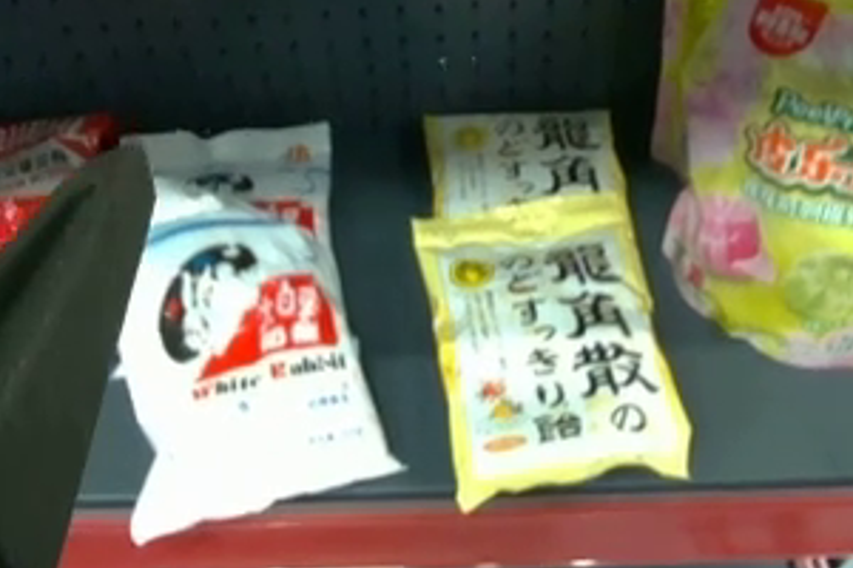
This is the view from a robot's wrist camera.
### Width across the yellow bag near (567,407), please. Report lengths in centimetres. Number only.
10.5

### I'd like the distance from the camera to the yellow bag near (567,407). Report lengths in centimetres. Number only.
43.4

